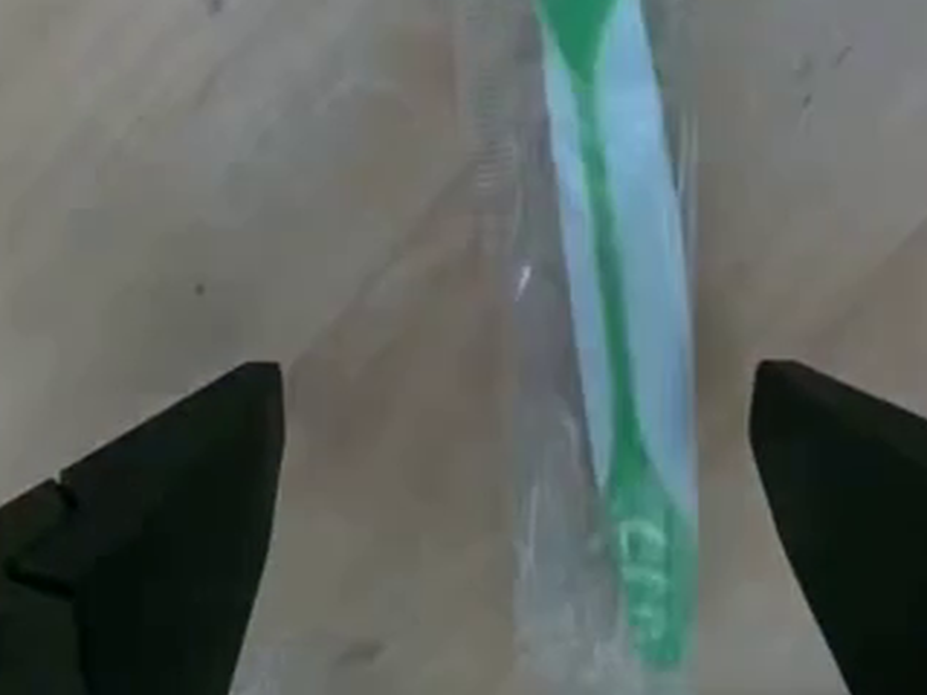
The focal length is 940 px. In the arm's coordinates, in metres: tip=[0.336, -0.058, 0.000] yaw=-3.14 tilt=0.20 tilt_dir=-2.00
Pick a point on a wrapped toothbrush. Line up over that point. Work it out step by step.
Wrapped toothbrush: pixel (609, 282)
Where the gripper would land: (502, 369)
Offset right in the picture ≈ 0.013 m
Offset up in the picture ≈ 0.012 m
Picture right, in the arm's axes = (cos(yaw), sin(yaw)) = (cos(-3.14), sin(-3.14)) = (-1.000, -0.002)
Picture up, in the arm's axes = (-sin(yaw), cos(yaw)) = (0.002, -1.000)
Move = offset right × picture right + offset up × picture up = 0.013 × (-1.000, -0.002) + 0.012 × (0.002, -1.000) = (-0.013, -0.012) m
Goal = tip + move = (0.336, -0.058) + (-0.013, -0.012) = (0.323, -0.070) m
Length of the move = √((-0.013)² + (-0.012)²) = 0.018 m
Lined up to begin with (within 0.02 m)? 0.018 < 0.02, so yes
